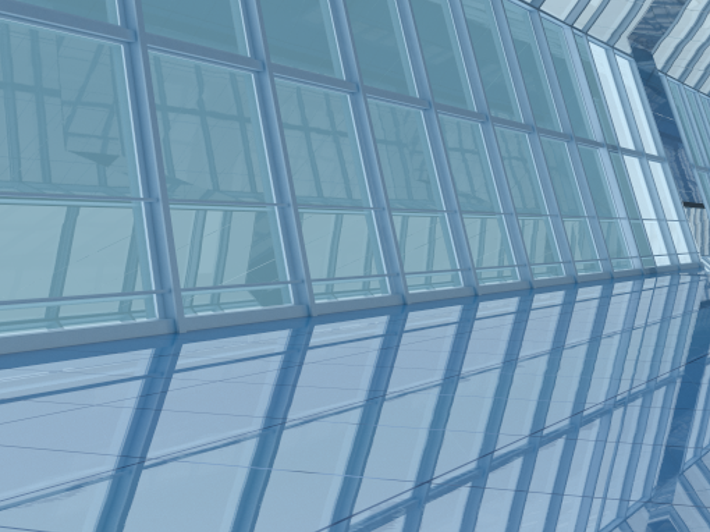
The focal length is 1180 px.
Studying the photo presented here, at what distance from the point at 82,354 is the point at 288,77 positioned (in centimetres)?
477

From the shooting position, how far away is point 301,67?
39273 millimetres

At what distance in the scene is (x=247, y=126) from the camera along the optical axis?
132 ft

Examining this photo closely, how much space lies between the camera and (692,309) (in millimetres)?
12489

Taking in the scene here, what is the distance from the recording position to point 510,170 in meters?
35.5

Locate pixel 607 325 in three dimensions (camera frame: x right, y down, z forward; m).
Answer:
(2.09, 0.49, 10.53)

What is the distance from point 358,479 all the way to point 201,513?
61 cm

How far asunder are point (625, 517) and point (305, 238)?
112 feet

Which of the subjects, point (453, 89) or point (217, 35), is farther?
point (217, 35)

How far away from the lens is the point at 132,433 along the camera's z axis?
5185 millimetres

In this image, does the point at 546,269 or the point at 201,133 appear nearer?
the point at 546,269

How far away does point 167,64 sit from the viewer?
43300 mm

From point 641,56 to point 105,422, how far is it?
19.5m

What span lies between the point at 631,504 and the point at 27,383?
3795 millimetres

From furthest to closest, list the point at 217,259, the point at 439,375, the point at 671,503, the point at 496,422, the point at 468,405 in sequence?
the point at 217,259 → the point at 439,375 → the point at 468,405 → the point at 496,422 → the point at 671,503

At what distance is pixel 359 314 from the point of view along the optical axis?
11.9m

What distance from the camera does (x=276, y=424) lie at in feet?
17.7

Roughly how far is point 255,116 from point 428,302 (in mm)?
27261

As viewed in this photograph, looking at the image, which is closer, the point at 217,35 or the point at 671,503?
the point at 671,503

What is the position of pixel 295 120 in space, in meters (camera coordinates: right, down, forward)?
(-1.95, -4.34, 38.83)

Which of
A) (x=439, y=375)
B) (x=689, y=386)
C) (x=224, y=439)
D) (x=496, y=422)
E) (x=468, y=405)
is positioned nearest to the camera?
(x=224, y=439)

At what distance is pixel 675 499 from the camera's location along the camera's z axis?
390 cm

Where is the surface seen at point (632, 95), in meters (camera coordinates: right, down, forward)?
(5.23, -2.95, 22.72)
